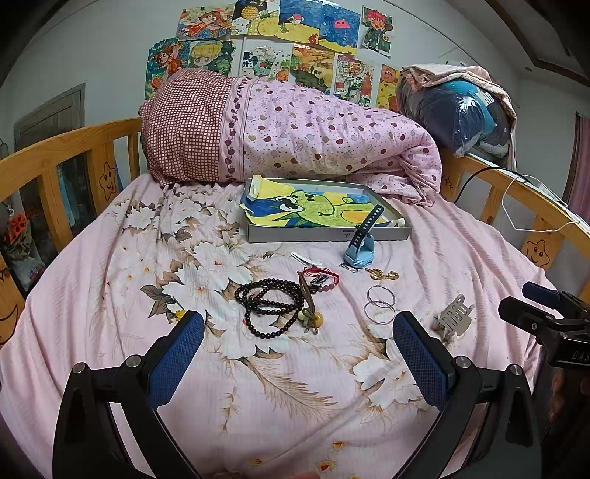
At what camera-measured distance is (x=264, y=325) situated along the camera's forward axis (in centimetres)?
24.6

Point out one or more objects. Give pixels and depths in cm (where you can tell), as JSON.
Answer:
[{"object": "wooden rail", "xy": [73, 143]}, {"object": "small gold chain", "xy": [380, 275]}, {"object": "rolled quilt", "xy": [295, 136], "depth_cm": 52.5}, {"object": "light-blue watch", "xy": [359, 248]}, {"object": "red cord bracelet", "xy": [320, 278]}]

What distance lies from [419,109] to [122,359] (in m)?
1.056

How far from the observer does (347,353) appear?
22.3 centimetres

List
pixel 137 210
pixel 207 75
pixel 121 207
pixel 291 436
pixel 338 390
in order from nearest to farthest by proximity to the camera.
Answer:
pixel 291 436 → pixel 338 390 → pixel 121 207 → pixel 137 210 → pixel 207 75

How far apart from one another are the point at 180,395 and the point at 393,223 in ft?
1.452

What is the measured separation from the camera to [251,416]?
154 mm

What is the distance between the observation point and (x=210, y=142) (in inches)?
19.82

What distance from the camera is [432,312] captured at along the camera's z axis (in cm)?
28.5

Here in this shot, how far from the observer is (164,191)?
492 mm

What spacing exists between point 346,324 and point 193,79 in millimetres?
777

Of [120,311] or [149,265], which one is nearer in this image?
[120,311]

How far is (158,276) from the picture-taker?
0.278 metres

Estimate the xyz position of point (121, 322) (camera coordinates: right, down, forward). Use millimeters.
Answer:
(-209, 89, 200)

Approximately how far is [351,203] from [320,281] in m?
0.329

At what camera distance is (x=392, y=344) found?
0.230 metres

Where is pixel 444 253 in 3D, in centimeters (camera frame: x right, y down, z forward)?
(31.4, 1.1, 40.8)

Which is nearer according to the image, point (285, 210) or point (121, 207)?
point (121, 207)
